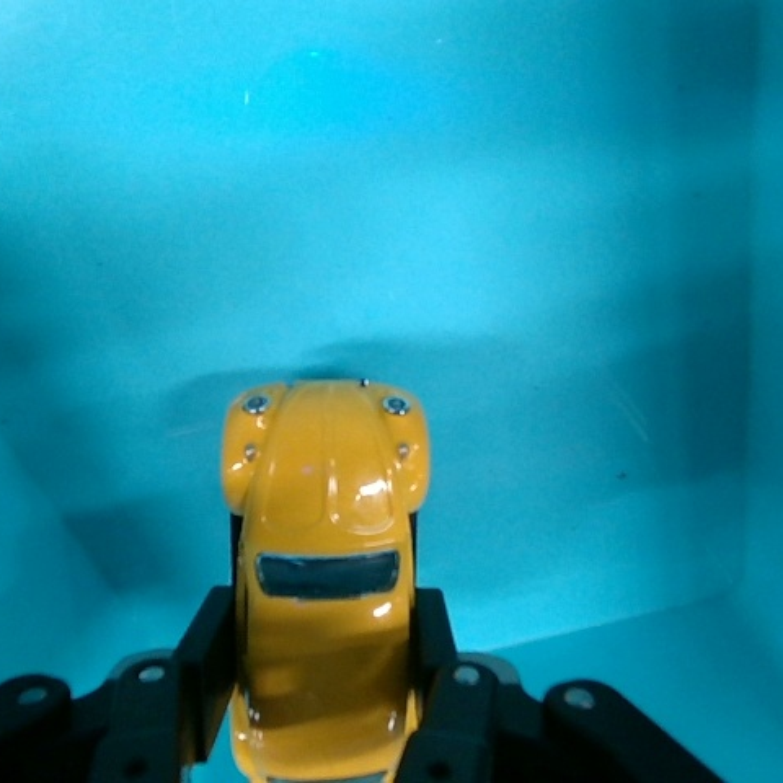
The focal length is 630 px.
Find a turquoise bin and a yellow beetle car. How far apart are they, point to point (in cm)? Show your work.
Turquoise bin: at (592, 224), depth ≈ 16.7 cm
Yellow beetle car: at (325, 457), depth ≈ 13.0 cm
Difference in the image plane ≈ 9.0 cm
Depth difference = 16.7 - 13.0 = 3.7 cm
Straight-line distance = sqrt(difference in the image plane^2 + depth difference^2) = sqrt(9.0^2 + 3.7^2) = 9.7 cm
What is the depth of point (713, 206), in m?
0.165
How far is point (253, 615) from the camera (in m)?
0.128
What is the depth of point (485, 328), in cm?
18.0
